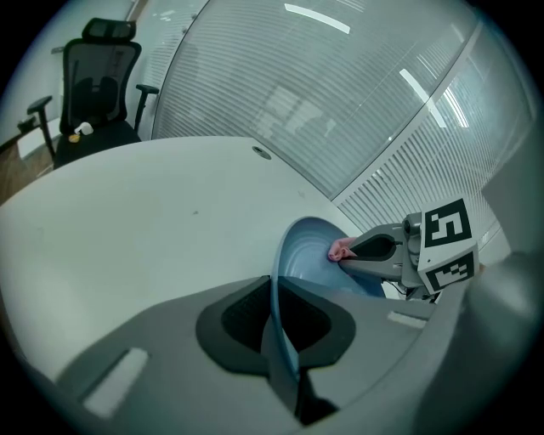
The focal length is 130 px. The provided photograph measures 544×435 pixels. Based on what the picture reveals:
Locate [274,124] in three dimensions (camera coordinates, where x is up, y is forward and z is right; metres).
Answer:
(0.334, 0.410, 0.007)

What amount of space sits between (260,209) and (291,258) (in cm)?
8.5

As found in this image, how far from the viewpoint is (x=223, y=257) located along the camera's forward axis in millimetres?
113

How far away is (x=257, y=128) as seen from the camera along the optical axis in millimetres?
437

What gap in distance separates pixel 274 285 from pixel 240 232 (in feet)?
0.23

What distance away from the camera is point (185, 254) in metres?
0.09

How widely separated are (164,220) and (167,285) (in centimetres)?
5.7

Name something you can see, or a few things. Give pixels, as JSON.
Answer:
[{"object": "glass wall", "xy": [340, 93]}]

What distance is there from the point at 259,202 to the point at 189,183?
0.10 metres

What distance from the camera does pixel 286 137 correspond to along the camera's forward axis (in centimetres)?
42.3

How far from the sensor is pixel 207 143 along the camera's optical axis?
0.734 ft

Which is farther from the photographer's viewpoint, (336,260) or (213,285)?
(336,260)

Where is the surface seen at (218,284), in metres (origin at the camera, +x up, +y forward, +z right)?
(-0.057, 0.094, -0.045)

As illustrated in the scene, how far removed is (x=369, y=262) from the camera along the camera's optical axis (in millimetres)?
149

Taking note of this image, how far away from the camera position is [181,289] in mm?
75

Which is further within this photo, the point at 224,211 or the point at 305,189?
the point at 305,189

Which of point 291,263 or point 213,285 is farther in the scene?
point 291,263

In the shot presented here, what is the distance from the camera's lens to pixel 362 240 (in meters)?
0.18
